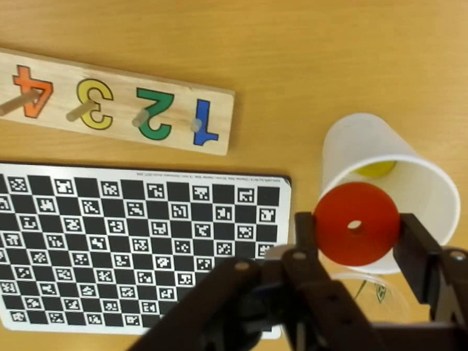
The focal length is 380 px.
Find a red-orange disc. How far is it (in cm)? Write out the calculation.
Location: (353, 242)
Edge pixels: (354, 182), (360, 265)
Size in the image = sqrt((360 - 354)**2 + (265 - 182)**2) = 83 px
True size ~ 3.7 cm
Distance = focal length * true size / size in the image = 380 * 3.7 / 83 = 16.9 cm
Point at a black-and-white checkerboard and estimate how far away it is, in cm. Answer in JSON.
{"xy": [101, 239], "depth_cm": 36.4}
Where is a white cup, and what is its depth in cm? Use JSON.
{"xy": [362, 142], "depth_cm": 24.3}
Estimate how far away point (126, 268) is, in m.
0.38
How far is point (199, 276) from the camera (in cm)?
38.5
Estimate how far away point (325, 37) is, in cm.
28.1
